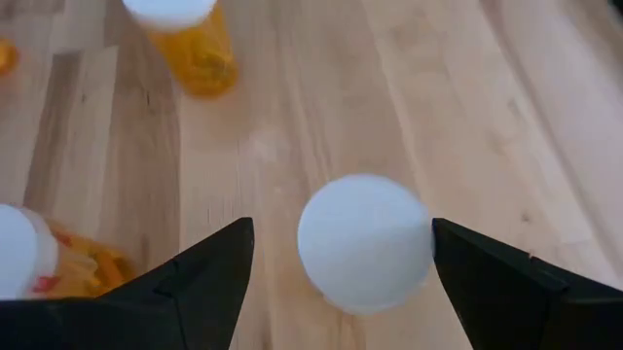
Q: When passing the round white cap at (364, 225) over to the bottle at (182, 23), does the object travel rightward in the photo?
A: no
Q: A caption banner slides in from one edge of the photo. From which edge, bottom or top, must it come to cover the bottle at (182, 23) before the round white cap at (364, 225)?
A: top
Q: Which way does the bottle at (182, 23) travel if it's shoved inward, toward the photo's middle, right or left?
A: right
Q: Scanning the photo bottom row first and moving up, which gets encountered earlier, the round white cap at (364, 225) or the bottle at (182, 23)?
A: the round white cap
